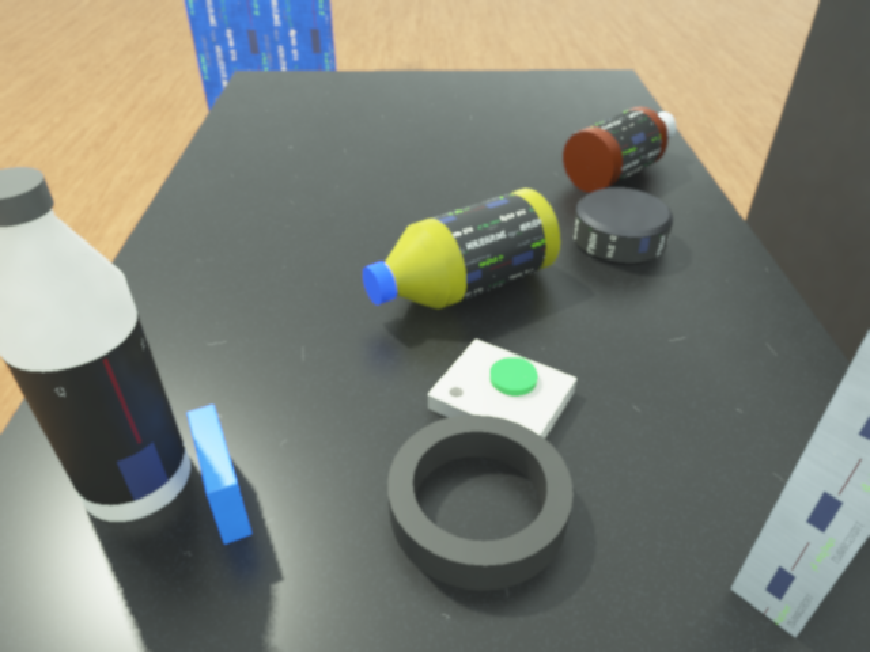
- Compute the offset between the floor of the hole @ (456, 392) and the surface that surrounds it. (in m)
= 0.006
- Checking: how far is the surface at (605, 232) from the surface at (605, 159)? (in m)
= 0.121
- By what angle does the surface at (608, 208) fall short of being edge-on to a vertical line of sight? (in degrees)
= 90
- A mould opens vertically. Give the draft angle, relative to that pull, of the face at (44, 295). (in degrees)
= 25
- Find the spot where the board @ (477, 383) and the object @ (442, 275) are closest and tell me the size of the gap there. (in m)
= 0.042
